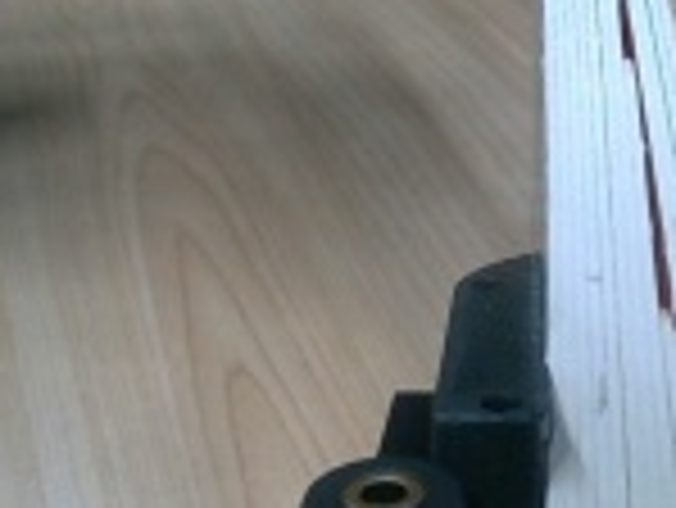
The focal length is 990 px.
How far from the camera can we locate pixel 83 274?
0.268 metres

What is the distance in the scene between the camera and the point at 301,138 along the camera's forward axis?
0.977 feet

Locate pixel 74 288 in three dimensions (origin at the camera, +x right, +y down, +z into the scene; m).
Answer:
(-0.065, 0.009, 0.265)

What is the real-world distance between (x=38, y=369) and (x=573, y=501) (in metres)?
0.196

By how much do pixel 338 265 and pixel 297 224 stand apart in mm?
20

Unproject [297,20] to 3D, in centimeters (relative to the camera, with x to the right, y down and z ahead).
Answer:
(-1.2, -7.8, 34.1)

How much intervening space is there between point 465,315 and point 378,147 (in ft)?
0.665

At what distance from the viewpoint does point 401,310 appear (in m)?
0.247

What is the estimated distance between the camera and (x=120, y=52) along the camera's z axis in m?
0.337

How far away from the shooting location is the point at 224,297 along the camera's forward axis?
10.13 inches

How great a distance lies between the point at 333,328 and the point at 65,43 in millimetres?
157

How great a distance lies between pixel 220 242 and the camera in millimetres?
270

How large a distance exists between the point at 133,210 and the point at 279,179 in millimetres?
40

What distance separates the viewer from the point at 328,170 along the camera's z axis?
286mm

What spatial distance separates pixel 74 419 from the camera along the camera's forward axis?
0.236 metres

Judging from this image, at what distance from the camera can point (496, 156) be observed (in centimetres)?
28.3

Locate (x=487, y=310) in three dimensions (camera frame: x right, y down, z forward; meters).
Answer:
(0.014, 0.005, 0.092)

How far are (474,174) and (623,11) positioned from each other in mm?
153
